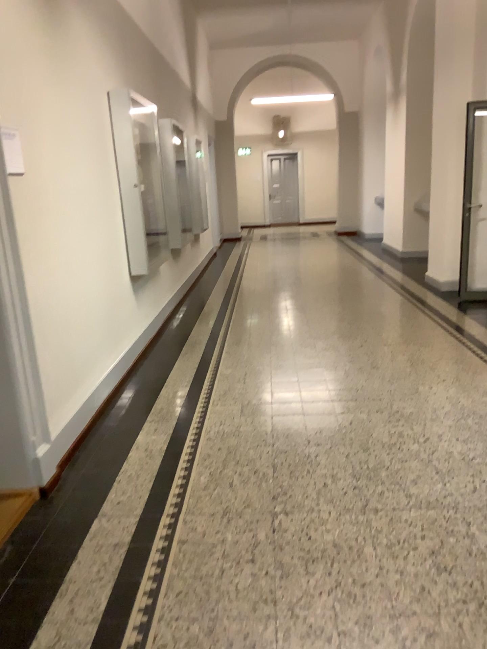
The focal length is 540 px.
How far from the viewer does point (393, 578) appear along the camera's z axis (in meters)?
1.97

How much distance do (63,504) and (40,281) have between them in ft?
3.67

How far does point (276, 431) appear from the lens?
10.4 feet

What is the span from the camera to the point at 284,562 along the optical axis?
208 centimetres

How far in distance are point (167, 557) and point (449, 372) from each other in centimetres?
260

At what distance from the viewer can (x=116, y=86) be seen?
4293 millimetres

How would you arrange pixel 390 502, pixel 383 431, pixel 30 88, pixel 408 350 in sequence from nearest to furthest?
pixel 390 502 → pixel 30 88 → pixel 383 431 → pixel 408 350

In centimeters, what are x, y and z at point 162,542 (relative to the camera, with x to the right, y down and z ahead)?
(-34, 92, 223)

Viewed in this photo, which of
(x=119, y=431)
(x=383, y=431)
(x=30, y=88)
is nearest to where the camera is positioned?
(x=30, y=88)

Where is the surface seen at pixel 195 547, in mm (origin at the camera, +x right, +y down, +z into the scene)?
(-202, 923, 2195)

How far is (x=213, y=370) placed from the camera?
431 cm

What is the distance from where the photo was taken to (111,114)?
411 cm

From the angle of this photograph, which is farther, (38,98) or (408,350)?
(408,350)

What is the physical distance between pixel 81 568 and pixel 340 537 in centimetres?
104

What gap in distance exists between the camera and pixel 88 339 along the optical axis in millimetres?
3531

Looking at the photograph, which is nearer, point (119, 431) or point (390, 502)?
point (390, 502)

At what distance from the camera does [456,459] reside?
2.74 metres

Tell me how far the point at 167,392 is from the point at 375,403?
1463 mm

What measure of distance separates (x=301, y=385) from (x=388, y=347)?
1.10 metres

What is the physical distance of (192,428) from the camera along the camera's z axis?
3281mm

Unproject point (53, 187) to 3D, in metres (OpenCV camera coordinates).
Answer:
(-1.07, -0.76, 3.00)

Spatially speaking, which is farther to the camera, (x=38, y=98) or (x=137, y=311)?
(x=137, y=311)

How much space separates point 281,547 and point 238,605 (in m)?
0.34
